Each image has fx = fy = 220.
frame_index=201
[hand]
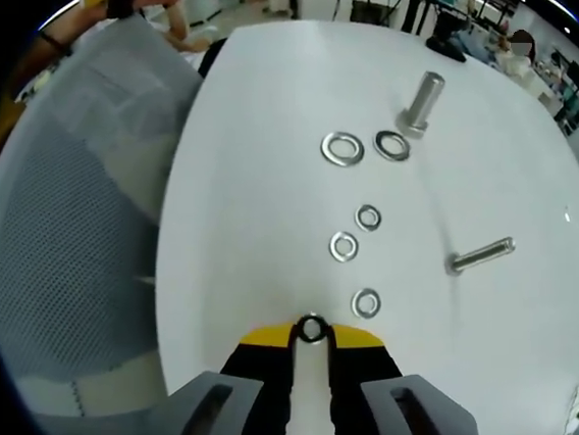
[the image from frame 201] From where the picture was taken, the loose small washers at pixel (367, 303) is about 11.8 centimetres away.
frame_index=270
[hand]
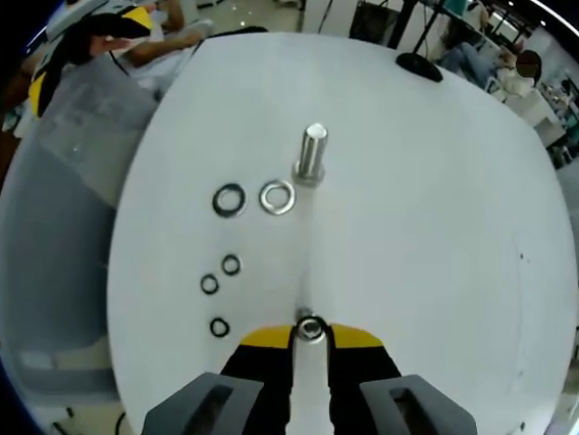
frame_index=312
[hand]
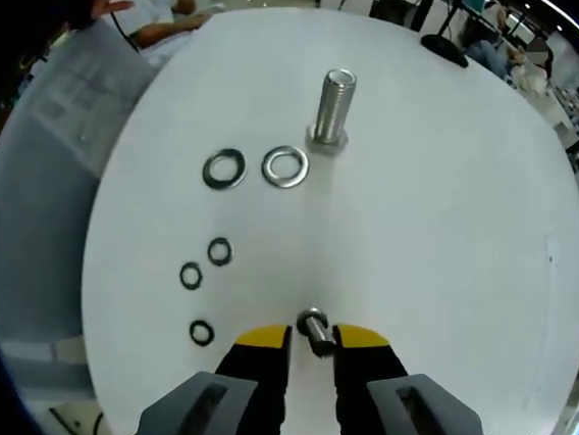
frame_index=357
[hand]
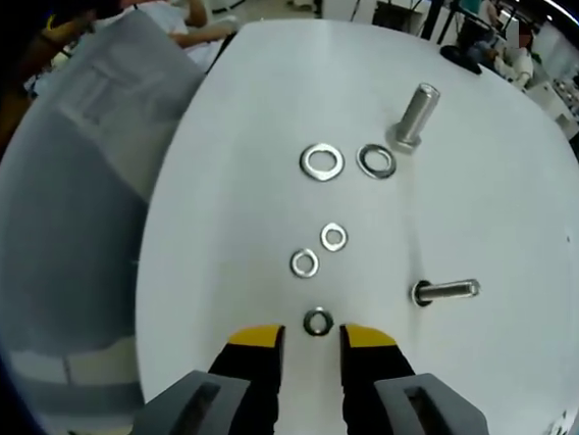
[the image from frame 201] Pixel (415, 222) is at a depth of 13.7 centimetres.
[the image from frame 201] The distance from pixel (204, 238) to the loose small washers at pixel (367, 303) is 11.6 centimetres.
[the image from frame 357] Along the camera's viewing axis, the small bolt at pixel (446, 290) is 9.1 centimetres out.
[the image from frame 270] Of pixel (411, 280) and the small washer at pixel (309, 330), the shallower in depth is the small washer at pixel (309, 330).
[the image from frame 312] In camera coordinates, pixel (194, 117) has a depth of 17.6 centimetres.
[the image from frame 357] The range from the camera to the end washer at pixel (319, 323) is 12.3 centimetres.
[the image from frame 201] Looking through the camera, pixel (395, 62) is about 23.4 centimetres away.
